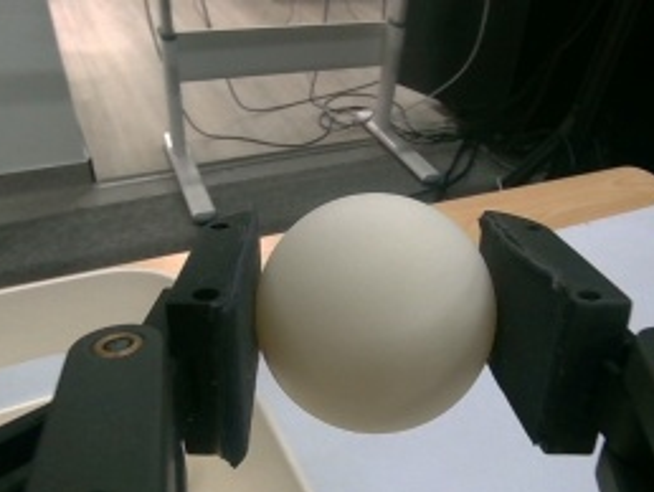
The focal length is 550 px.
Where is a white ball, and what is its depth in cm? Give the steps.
Location: (376, 310)
Endpoints: (259, 313), (495, 313)
Size in pixels = 495 - 259 = 236 px
Real size ≈ 4.4 cm
Depth = focal length × real size / size in pixels = 550 × 4.4 / 236 = 10.3 cm
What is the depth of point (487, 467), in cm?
33.4
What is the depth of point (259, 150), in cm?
204.0
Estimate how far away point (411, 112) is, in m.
2.408
